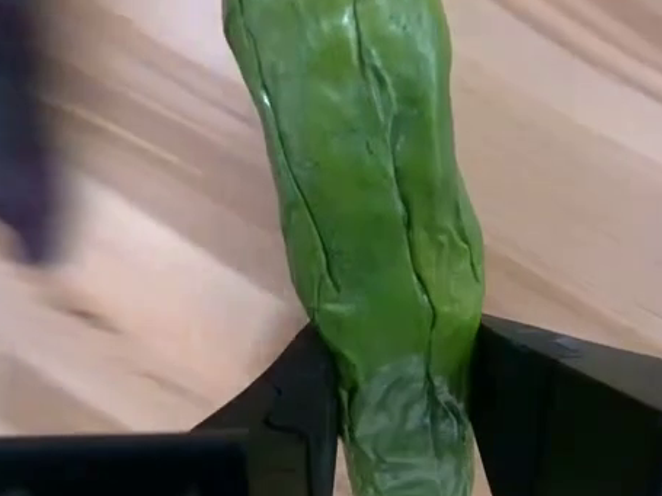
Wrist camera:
> Guess how far the green cucumber seen at (x=364, y=226) is from the lens. Tell me briefly.
Maybe 8.1 centimetres.
> Tell me which of the surface at (x=189, y=63) and the surface at (x=185, y=458) sits nearer to the lens. Answer in a sentence.
Pretty sure it's the surface at (x=185, y=458).
> How much distance separates the camera from the surface at (x=306, y=284)? Tell me briefly.
Close to 8.7 centimetres.
> depth of the surface at (x=317, y=90)
Answer in a sentence.
The depth is 7.5 centimetres.
> From the camera, how far is the surface at (x=328, y=115)? Answer in a sentence.
That's 7.6 centimetres.
> Work out how far the surface at (x=444, y=192) is from the camera's viewpoint. Tell me briefly.
7.9 centimetres from the camera.
> Less than 5 centimetres from the camera: is that where the surface at (x=534, y=421) is? True or false?
False.
